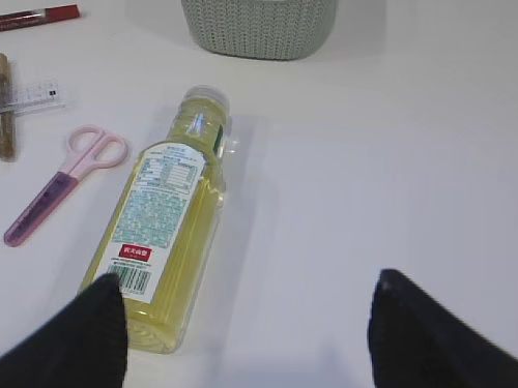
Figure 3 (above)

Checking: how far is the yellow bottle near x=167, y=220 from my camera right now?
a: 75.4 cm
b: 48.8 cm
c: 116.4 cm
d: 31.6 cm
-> d
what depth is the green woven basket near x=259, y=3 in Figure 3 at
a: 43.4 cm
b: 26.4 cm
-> a
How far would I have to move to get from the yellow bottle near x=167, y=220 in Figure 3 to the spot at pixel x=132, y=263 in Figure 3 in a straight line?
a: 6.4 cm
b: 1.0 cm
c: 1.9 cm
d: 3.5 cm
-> d
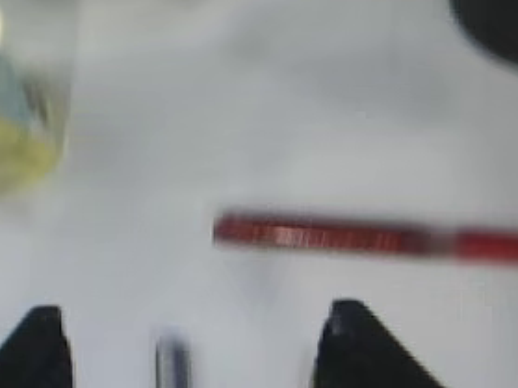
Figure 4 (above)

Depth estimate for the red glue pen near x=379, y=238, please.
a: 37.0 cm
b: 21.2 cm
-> a
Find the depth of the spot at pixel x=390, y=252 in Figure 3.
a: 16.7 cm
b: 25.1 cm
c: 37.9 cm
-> c
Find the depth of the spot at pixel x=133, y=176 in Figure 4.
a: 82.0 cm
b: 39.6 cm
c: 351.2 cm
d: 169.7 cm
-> b
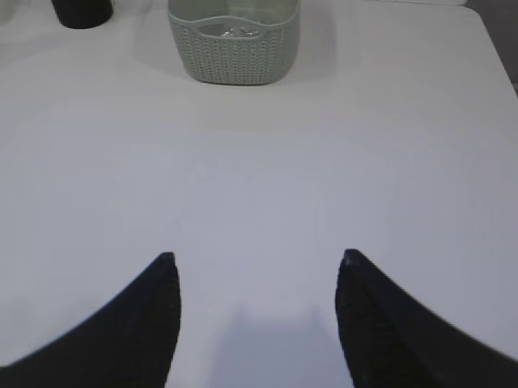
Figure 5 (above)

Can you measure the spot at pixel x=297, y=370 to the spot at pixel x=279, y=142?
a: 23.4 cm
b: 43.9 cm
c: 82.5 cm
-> a
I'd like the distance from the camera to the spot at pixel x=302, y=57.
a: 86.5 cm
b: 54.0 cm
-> b
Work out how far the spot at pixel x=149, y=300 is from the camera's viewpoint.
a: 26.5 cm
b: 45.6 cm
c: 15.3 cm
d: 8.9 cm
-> d
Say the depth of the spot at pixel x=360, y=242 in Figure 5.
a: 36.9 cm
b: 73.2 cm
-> a
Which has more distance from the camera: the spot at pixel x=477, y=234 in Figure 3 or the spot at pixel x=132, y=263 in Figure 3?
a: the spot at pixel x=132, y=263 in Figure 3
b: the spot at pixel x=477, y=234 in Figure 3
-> b
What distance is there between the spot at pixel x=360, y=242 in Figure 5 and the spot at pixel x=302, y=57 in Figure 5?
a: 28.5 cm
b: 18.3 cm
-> a
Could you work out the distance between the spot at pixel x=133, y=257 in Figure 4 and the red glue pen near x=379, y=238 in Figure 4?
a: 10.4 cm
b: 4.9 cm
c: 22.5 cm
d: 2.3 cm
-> a
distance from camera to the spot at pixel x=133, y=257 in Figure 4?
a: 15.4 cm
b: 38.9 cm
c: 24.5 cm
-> b
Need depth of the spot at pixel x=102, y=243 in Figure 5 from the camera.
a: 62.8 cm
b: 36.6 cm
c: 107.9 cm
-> b
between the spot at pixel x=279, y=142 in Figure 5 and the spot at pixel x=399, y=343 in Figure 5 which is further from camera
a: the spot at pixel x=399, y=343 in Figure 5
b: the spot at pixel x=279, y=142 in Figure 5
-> b
